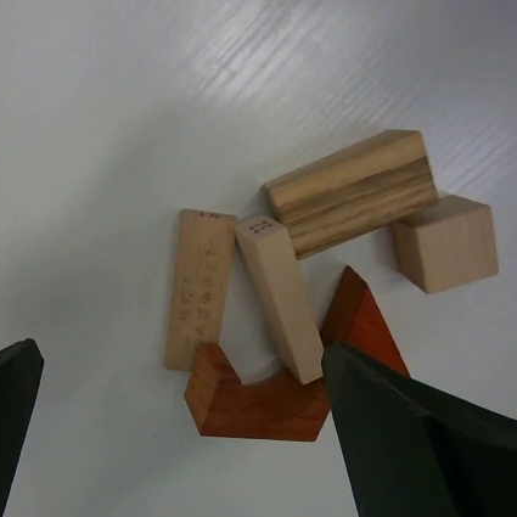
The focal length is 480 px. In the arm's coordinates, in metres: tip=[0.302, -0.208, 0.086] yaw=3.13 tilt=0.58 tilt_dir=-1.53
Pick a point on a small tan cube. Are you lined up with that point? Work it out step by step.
Small tan cube: pixel (445, 242)
Going straight down, the gripper lands at: (189, 292)
Offset right in the image ≈ 0.104 m
Offset up in the image ≈ 0.024 m
Image right, in the arm's axes = (cos(yaw), sin(yaw)) = (cos(3.13), sin(3.13)) = (-1.000, 0.012)
Image up, in the arm's axes = (-sin(yaw), cos(yaw)) = (-0.012, -1.000)
Move = offset right × image right + offset up × image up = 0.104 × (-1.000, 0.012) + 0.024 × (-0.012, -1.000) = (-0.104, -0.023) m
Target = tip + move = (0.302, -0.208) + (-0.104, -0.023) = (0.198, -0.231) m
Distance to move = √((-0.104)² + (-0.023)²) = 0.107 m
Lined up (within 0.02 m)? 0.107 ≥ 0.02, so no
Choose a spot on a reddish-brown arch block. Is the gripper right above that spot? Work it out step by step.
Reddish-brown arch block: pixel (277, 408)
Going straight down, the gripper lands at: (189, 292)
Offset right in the image ≈ 0.041 m
Offset up in the image ≈ -0.054 m
Image right, in the arm's axes = (cos(yaw), sin(yaw)) = (cos(3.13), sin(3.13)) = (-1.000, 0.012)
Image up, in the arm's axes = (-sin(yaw), cos(yaw)) = (-0.012, -1.000)
Move = offset right × image right + offset up × image up = 0.041 × (-1.000, 0.012) + (-0.054) × (-0.012, -1.000) = (-0.040, 0.054) m
Target = tip + move = (0.302, -0.208) + (-0.040, 0.054) = (0.262, -0.154) m
Distance to move = √((-0.040)² + 0.054²) = 0.067 m
Lined up (within 0.02 m)? 0.067 ≥ 0.02, so no
